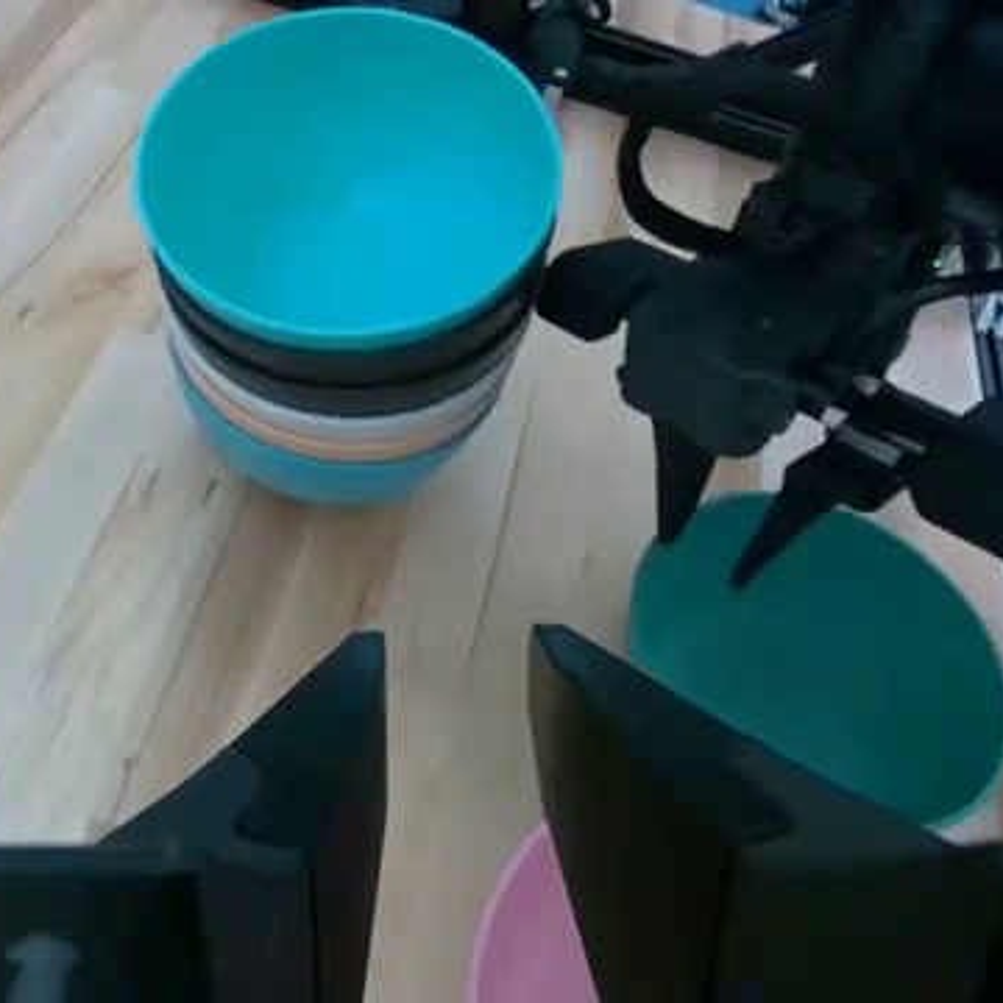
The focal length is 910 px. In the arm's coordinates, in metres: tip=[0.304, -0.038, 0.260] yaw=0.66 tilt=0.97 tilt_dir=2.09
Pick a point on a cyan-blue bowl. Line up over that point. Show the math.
Cyan-blue bowl: pixel (349, 182)
Where the gripper would land: (255, 974)
Gap right in the image ~ 0.005 m
Gap up in the image ~ 0.269 m
Image right, in the arm's axes = (cos(yaw), sin(yaw)) = (cos(0.66), sin(0.66)) = (0.790, 0.613)
Image up, in the arm's axes = (-sin(yaw), cos(yaw)) = (-0.613, 0.790)
Move = gap right * image right + gap up * image up = 0.005 * (0.790, 0.613) + 0.269 * (-0.613, 0.790) = (-0.161, 0.216) m
New position = tip + move = (0.304, -0.038) + (-0.161, 0.216) = (0.143, 0.178) m
Distance to move = sqrt((-0.161)**2 + 0.216**2) = 0.269 m
Lined up before the move (within 0.02 m)? 0.269 >= 0.02, so no
